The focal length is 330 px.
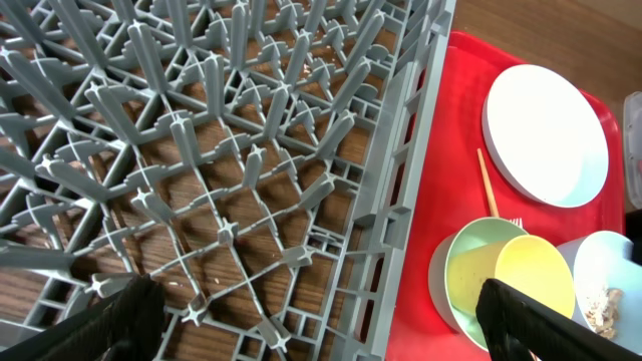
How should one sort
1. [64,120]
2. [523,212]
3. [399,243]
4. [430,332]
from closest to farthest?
[399,243]
[64,120]
[430,332]
[523,212]

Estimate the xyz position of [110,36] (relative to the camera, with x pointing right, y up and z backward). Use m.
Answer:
(-0.188, 0.129, -0.287)

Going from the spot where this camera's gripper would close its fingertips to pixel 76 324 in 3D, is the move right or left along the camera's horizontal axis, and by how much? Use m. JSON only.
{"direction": "left", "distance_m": 0.049}

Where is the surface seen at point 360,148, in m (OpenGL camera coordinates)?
(0.040, 0.034, -0.339)

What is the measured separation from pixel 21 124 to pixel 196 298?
18.6 centimetres

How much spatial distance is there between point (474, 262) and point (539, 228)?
0.16 meters

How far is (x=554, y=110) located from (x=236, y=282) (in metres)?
0.44

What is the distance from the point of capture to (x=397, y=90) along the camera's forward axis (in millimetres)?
315

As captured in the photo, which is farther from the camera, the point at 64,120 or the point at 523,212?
the point at 523,212

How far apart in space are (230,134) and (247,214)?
72 millimetres

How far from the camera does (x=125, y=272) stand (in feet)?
0.82

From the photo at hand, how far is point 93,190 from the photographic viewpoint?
231 mm

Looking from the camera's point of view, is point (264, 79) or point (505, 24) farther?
point (505, 24)

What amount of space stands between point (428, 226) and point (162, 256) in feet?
0.83

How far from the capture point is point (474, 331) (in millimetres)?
279

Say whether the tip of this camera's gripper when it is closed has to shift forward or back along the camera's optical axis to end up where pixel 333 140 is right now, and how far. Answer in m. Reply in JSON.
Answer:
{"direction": "forward", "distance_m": 0.174}

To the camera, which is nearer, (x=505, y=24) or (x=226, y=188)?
(x=226, y=188)

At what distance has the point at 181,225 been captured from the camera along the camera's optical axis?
0.28 m

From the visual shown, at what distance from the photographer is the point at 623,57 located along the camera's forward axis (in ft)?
1.68

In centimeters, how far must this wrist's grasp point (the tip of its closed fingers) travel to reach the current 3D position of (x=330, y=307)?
19.7

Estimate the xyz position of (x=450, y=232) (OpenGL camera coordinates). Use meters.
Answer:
(0.136, -0.053, -0.342)

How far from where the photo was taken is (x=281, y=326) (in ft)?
0.73

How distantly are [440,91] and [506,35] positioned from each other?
0.537 feet

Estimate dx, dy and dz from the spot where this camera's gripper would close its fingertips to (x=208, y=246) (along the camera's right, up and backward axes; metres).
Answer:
(-0.090, -0.018, -0.165)

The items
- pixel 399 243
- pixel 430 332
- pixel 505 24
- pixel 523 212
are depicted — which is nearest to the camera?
pixel 399 243

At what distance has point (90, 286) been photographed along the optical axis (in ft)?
0.77

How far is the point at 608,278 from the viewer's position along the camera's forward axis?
364 mm
